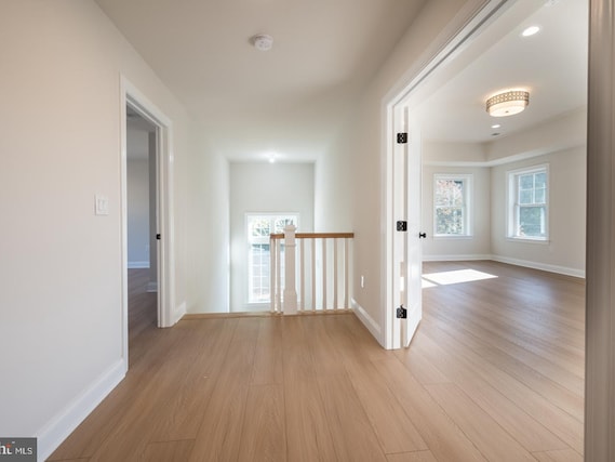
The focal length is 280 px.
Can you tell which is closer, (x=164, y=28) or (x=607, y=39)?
(x=607, y=39)

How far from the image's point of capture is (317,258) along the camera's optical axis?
18.0ft

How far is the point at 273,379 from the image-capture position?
1.86 meters

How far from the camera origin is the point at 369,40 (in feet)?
6.66

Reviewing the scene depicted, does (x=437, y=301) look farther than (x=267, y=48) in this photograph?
Yes

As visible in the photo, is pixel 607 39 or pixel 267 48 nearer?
pixel 607 39

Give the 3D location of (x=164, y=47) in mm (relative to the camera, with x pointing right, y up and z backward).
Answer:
(-1058, 1365, -2090)

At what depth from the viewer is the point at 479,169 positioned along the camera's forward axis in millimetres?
6879

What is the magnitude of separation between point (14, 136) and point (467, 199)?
778 cm

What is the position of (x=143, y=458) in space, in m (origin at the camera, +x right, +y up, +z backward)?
(-0.73, -1.00, -1.25)

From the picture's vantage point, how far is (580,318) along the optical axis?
2911 millimetres

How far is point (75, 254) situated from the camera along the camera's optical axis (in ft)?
4.90

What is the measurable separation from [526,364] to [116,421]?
8.74ft

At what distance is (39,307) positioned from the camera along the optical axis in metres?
1.27

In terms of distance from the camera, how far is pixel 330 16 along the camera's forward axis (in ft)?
5.85

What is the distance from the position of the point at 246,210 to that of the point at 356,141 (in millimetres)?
4451

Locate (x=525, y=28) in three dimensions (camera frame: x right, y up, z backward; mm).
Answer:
(1752, 1621, -2249)

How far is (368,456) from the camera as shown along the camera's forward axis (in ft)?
4.09

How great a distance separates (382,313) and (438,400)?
0.79 m

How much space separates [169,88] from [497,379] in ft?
12.0

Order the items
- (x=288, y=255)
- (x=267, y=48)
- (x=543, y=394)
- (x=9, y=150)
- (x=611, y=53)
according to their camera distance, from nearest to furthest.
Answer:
(x=611, y=53)
(x=9, y=150)
(x=543, y=394)
(x=267, y=48)
(x=288, y=255)

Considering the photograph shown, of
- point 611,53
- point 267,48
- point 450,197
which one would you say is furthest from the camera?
point 450,197

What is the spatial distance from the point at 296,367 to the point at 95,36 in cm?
246
